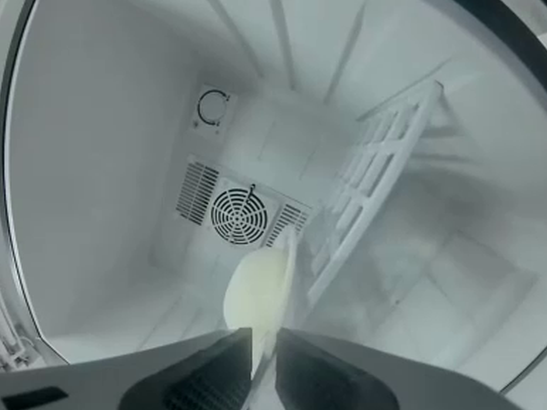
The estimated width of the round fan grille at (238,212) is 0.079 m.
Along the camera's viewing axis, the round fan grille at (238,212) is 0.286 m out.
